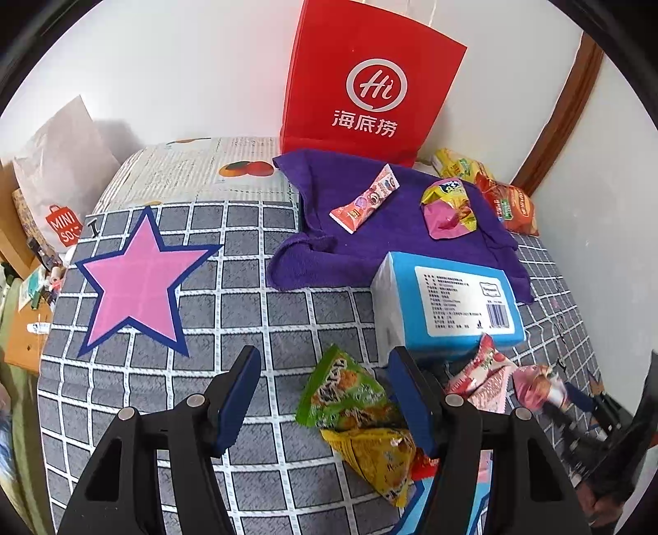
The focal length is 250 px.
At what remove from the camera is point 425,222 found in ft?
1.090

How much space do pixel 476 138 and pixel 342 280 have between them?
53.8 centimetres

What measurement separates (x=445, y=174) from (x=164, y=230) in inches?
19.63

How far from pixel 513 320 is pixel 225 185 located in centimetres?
38.2

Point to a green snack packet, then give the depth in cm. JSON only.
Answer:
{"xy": [346, 395], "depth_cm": 16.1}

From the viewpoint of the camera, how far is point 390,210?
1.083 ft

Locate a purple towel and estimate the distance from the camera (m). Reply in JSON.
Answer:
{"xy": [395, 231], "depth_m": 0.311}

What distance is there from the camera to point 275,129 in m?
0.398

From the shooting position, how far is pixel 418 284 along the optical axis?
197 millimetres

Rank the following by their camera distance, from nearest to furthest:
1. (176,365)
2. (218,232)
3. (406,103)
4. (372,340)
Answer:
(176,365)
(372,340)
(218,232)
(406,103)

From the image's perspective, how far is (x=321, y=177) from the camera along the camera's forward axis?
0.331 meters

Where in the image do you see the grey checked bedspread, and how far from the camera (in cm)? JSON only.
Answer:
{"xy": [247, 313], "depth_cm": 21.6}

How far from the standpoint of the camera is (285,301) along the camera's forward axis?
0.757ft

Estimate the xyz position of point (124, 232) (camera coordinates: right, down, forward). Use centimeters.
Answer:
(-23.8, -6.3, 22.6)

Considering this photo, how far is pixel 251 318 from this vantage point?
0.703 ft

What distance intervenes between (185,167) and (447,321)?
0.398 m

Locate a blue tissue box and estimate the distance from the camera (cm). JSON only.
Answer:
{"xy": [448, 305], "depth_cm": 19.3}

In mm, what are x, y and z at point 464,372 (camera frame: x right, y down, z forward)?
(118, 73, 182)

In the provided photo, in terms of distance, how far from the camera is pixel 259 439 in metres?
0.160

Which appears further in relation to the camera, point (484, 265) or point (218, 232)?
point (484, 265)

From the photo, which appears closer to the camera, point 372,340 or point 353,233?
point 372,340

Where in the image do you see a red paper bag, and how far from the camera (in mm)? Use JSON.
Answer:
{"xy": [370, 87], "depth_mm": 254}
